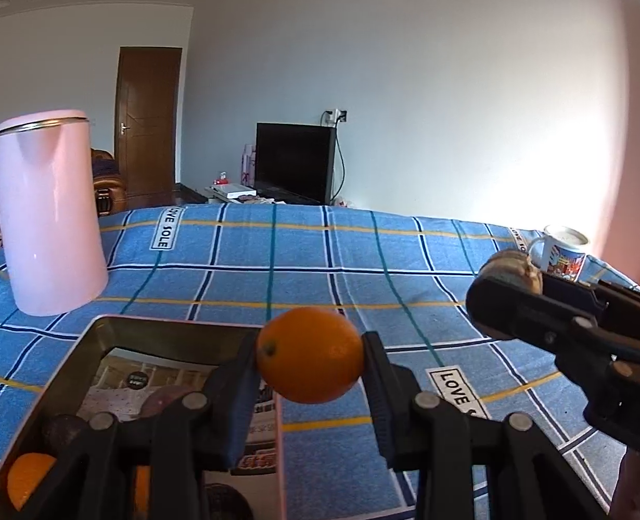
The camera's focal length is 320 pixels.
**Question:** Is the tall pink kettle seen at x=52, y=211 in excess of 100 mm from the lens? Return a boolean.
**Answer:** True

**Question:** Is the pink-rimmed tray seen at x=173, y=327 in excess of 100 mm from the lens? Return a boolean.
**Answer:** True

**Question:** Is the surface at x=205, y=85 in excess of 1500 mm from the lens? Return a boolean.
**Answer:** True

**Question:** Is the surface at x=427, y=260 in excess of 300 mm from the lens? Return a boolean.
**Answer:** True

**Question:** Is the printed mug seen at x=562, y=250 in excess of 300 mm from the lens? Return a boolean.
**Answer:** True

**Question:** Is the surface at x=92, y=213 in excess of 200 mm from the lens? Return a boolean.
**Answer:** True

